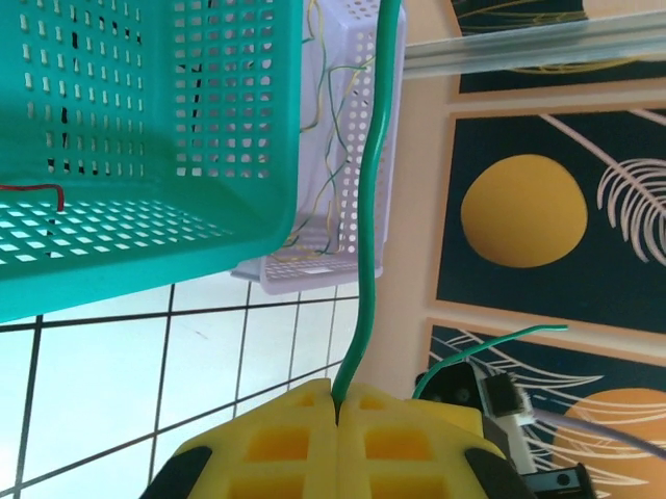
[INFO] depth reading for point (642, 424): 54.8 centimeters
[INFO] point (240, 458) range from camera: 6.3 centimeters
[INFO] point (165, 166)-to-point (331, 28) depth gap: 19.6 centimeters
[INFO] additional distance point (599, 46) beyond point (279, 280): 25.1 centimeters
